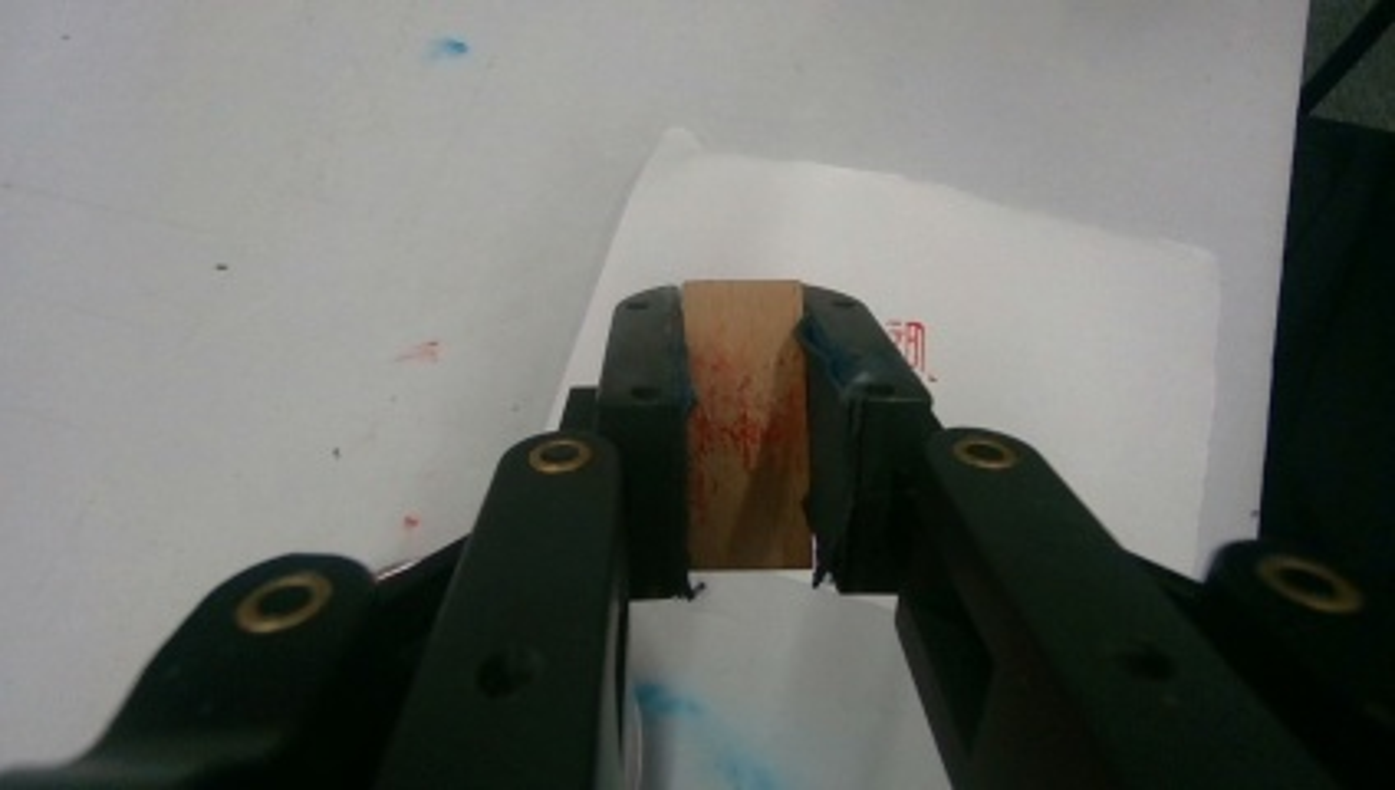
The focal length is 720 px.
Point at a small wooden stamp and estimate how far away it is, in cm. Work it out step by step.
Position in the image: (745, 426)
Edges: (743, 280), (751, 566)
Size in the image = √((751 − 743)² + (566 − 280)²) = 286 px
Real size ≈ 4.1 cm
Depth = focal length × real size / size in the image = 720 × 4.1 / 286 = 10.3 cm
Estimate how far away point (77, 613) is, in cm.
17.3
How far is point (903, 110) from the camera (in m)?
0.188
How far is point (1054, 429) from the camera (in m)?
0.160
